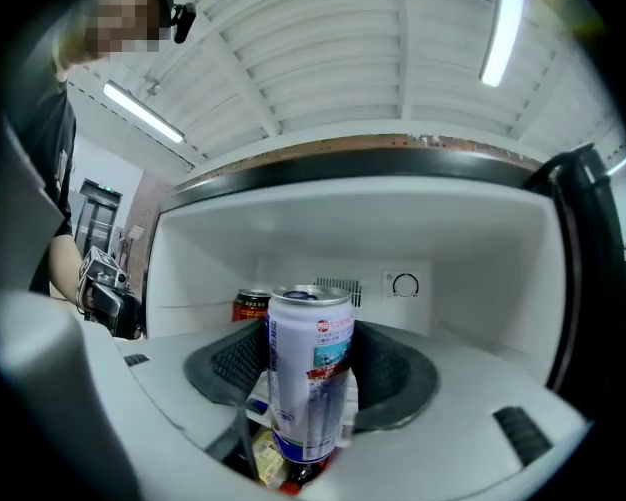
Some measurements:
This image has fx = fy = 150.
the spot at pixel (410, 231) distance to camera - 14.0 cm
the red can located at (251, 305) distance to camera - 19.7 cm
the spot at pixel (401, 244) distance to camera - 17.6 cm
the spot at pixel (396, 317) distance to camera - 23.0 cm
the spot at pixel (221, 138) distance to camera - 179.5 cm
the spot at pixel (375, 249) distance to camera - 20.6 cm
